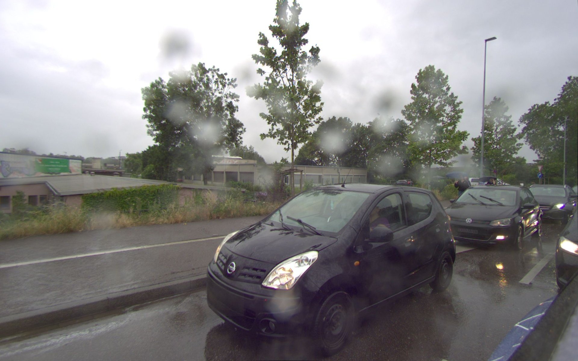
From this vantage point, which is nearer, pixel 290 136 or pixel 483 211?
pixel 483 211

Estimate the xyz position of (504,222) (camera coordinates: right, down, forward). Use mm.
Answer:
(4838, 967, 6604)

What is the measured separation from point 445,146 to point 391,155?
147ft

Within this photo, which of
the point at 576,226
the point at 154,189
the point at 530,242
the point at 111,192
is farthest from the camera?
the point at 154,189

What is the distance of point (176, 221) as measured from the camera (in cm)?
812

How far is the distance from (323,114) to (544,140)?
1660 inches

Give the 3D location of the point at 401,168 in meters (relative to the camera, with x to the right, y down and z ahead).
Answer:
(24.65, -1.76, 63.29)

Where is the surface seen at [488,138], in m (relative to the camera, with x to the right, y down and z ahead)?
(18.78, -3.42, 27.65)

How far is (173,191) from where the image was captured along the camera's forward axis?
1965 cm

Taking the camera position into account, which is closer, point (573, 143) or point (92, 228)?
point (92, 228)

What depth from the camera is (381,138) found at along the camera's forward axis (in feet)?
211

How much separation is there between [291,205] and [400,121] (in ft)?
210

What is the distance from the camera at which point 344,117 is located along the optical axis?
250 feet

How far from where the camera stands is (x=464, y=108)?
1965 centimetres

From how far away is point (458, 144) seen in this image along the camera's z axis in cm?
1853

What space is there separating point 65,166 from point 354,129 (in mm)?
60002

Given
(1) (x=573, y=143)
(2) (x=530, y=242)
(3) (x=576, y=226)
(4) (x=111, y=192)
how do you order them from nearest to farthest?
1. (3) (x=576, y=226)
2. (2) (x=530, y=242)
3. (4) (x=111, y=192)
4. (1) (x=573, y=143)

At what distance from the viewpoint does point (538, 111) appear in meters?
47.3

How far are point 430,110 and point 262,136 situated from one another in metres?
12.9

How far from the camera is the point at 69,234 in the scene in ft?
21.0

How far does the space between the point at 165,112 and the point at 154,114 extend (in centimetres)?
187

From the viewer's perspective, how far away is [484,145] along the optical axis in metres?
28.0

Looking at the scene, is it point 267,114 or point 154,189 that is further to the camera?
point 154,189
